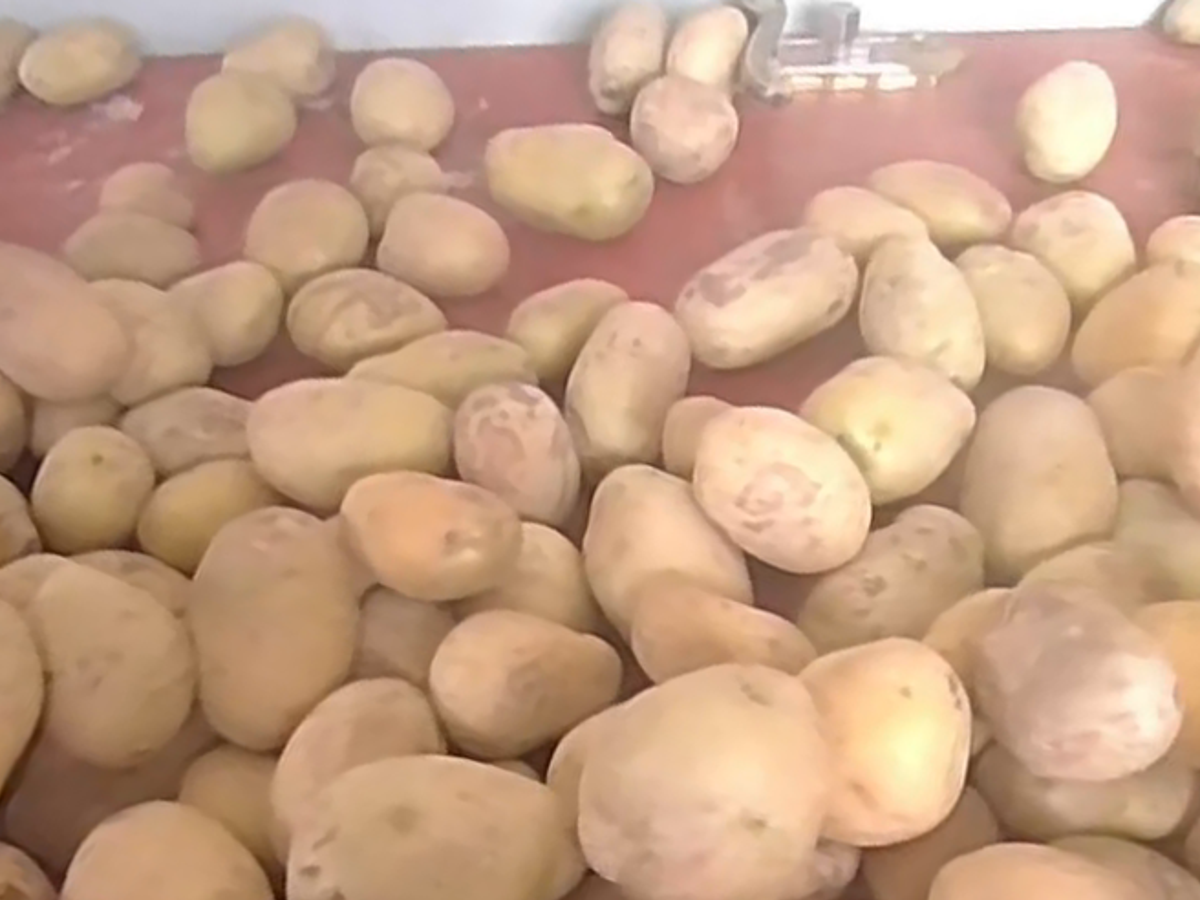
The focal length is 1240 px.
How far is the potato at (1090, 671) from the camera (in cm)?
38.2
